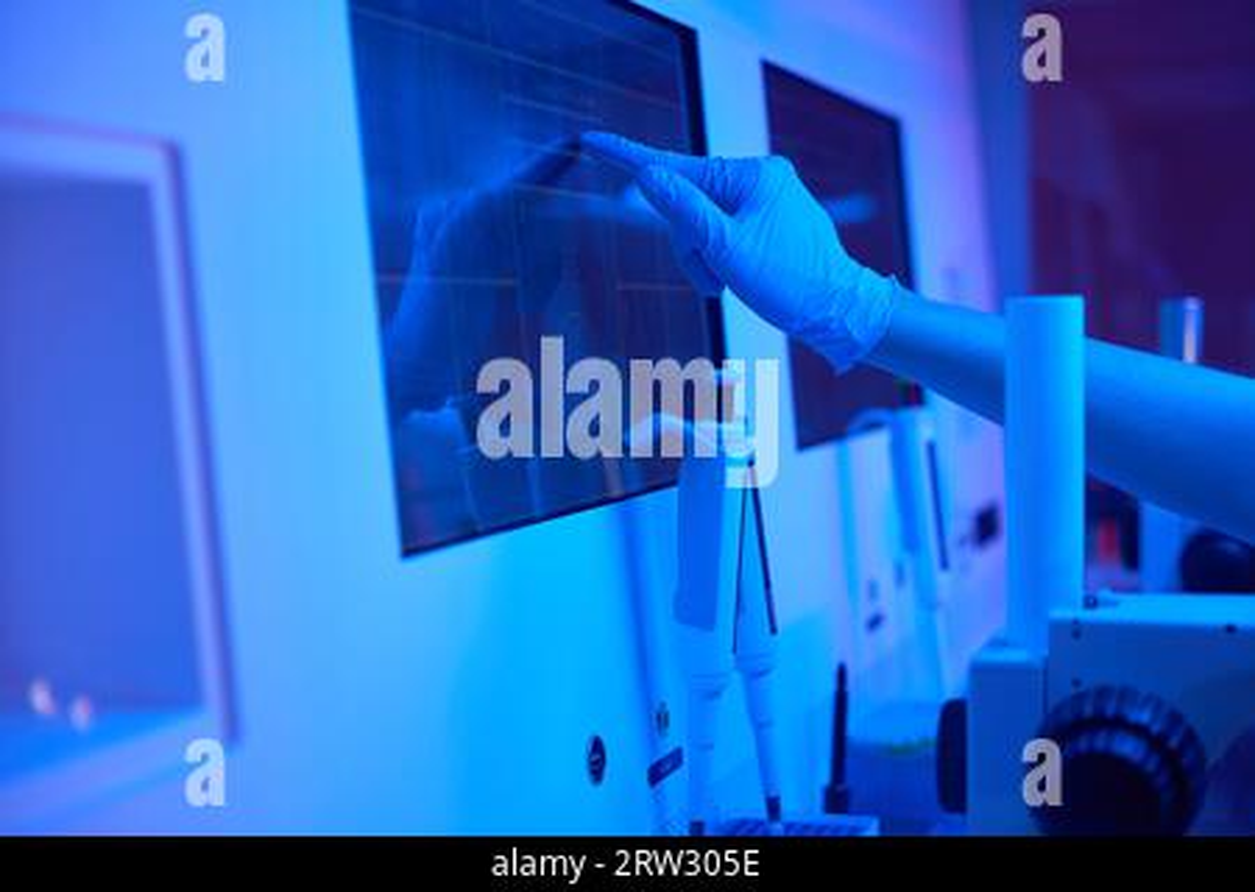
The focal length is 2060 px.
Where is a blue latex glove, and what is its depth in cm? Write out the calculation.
Location: (762, 243)
Endpoints: (584, 135), (882, 335)
Size in the image = √((882 - 584)² + (335 - 135)²) = 359 px
True size ≈ 20.3 cm
Depth = focal length · true size / size in the image = 2060 · 20.3 / 359 = 116.5 cm
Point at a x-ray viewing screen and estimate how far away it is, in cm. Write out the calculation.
Location: (860, 221)
Endpoints: (835, 93), (846, 430)
Size in the image = √((846 - 835)² + (430 - 93)²) = 337 px
True size ≈ 25.4 cm
Depth = focal length · true size / size in the image = 2060 · 25.4 / 337 = 155.3 cm
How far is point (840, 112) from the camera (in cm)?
156.2
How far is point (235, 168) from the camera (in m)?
0.942
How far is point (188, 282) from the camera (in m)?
0.920
